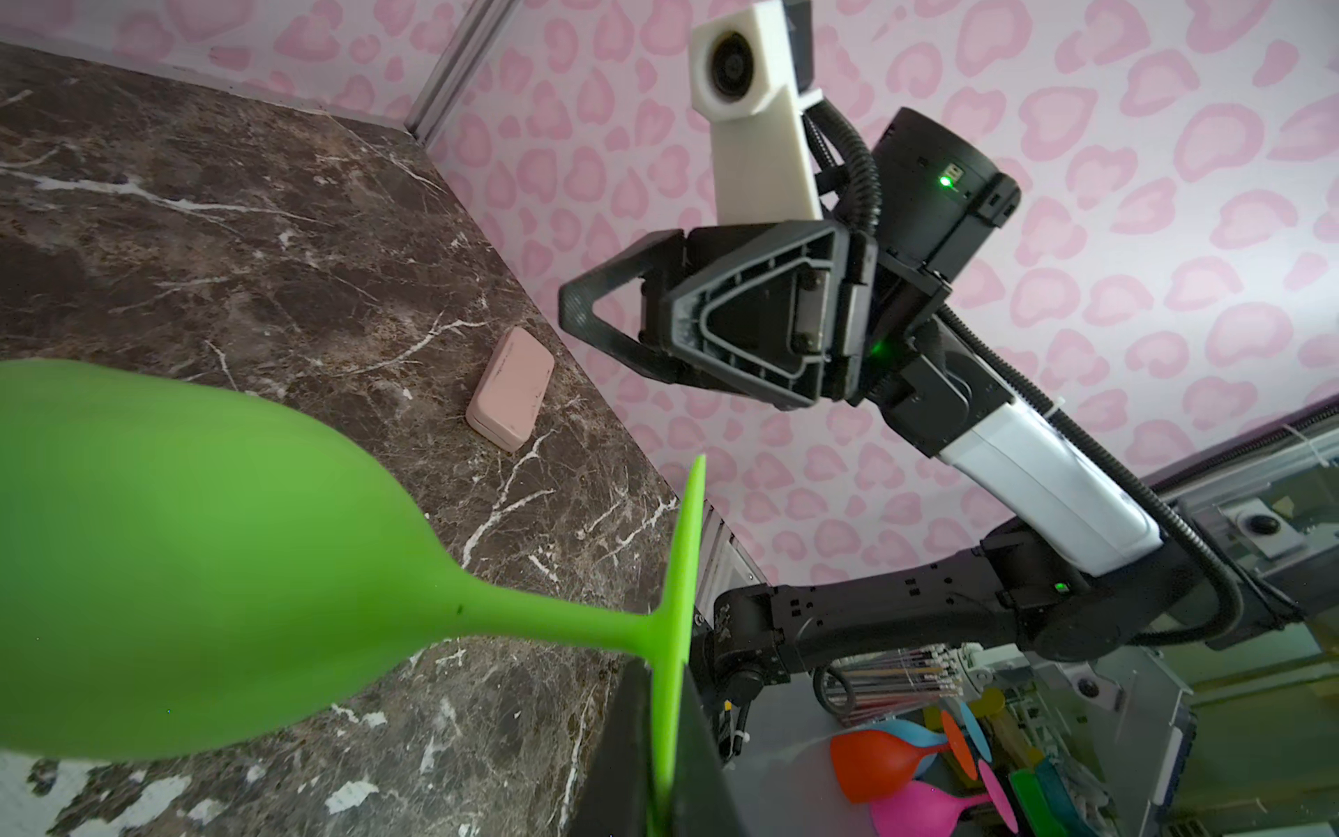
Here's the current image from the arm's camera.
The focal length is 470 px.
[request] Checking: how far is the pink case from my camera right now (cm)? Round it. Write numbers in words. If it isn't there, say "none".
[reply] fifty-two centimetres
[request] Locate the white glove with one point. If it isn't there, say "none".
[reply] none
